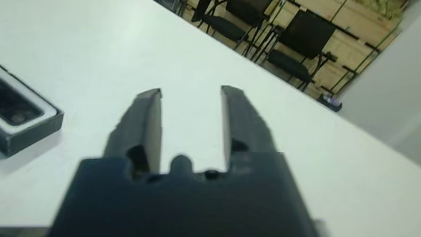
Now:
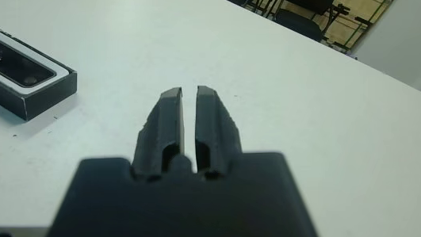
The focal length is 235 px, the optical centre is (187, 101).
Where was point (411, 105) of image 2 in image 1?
[380, 165]
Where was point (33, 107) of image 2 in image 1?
[16, 144]
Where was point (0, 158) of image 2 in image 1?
out of view
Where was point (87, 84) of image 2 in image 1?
[71, 123]
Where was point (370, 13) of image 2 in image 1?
[356, 64]
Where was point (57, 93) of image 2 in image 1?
[41, 131]
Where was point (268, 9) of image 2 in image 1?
[262, 47]
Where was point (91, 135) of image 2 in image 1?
[67, 176]
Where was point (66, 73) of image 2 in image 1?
[54, 113]
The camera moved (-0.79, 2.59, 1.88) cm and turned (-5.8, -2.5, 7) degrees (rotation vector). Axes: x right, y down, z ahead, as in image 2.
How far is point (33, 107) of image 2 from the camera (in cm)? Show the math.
Match in image 1: (16, 144)
Lens distortion: small
Corrected for the turn = (16, 144) rotated by (5.8, 2.5, -7) degrees = (39, 138)
Parallax in y = 138 − 107 = 31 px
Pixels from centre = 138 − 101 = 37 px
Depth = (focal length × move down − pixels from centre × move ahead) / parallax = (235 × 2.59 − 37 × 1.88) / 31 = (608.65 − 69.56) / 31 = 539.09 / 31 = 17.4 cm
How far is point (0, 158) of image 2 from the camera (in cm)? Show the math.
Match in image 1: out of view, so can't triangulate
Estimated depth ≈ 14.5 cm
